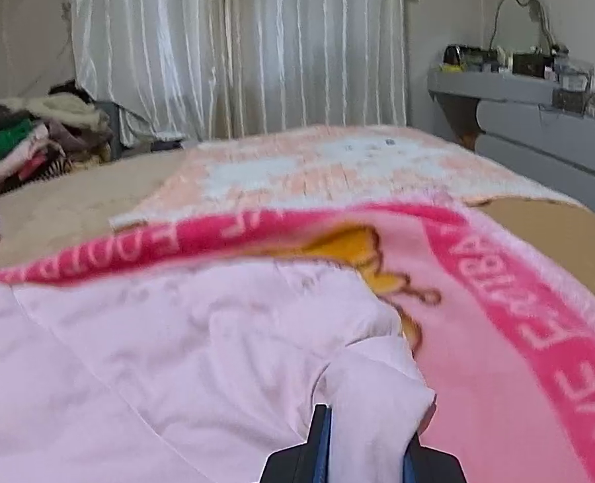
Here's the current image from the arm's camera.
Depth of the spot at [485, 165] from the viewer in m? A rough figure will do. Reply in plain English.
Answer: The depth of the spot at [485, 165] is 0.8 m.
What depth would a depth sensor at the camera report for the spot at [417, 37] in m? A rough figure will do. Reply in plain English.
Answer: The spot at [417, 37] appears at a camera distance of 2.4 m.
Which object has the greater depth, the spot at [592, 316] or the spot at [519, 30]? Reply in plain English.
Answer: Ranking the spot at [592, 316] and the spot at [519, 30] by depth, the farther comes out as the spot at [519, 30].
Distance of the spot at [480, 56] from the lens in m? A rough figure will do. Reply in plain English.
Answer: The spot at [480, 56] lies at roughly 2.3 m from the camera.
